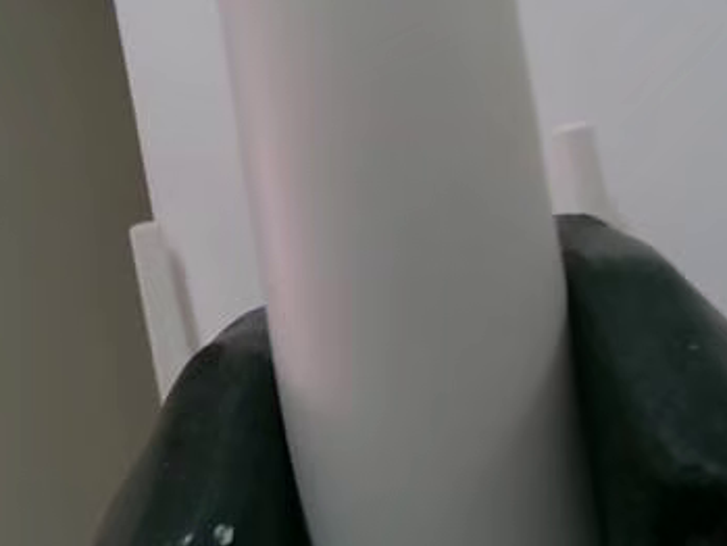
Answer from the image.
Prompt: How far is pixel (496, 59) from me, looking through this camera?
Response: 2.8 inches

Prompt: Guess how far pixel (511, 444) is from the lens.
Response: 2.7 inches

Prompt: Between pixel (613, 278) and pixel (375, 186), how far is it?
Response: 0.9 inches

